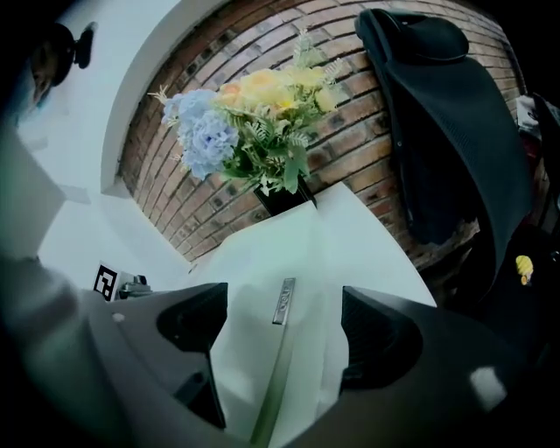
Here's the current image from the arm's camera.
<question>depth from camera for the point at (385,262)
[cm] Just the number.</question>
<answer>11.7</answer>
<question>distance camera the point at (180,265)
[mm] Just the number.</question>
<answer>640</answer>
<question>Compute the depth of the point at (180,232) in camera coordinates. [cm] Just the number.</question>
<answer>55.9</answer>
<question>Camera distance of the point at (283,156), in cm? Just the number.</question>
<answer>15.3</answer>
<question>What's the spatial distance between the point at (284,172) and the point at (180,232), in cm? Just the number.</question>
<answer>65.9</answer>
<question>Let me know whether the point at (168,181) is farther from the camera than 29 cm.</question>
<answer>yep</answer>
